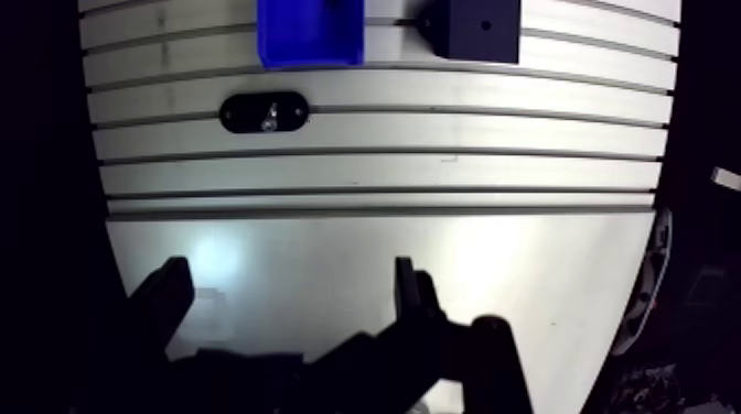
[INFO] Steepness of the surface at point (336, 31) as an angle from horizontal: 5°
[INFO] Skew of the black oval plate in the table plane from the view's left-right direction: 1°
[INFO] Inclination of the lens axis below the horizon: 68°
